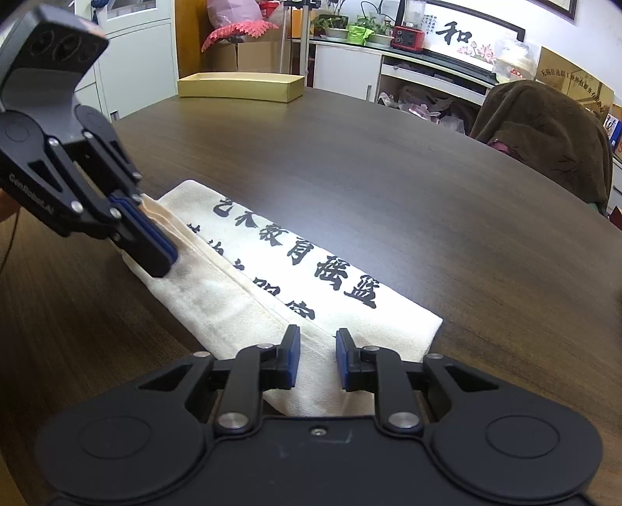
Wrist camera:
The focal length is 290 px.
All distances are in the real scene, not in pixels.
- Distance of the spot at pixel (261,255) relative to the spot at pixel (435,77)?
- 172.9 cm or so.
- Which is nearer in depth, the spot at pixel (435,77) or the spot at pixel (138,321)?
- The nearer one is the spot at pixel (138,321).
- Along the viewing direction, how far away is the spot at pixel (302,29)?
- Somewhere near 138.2 cm.
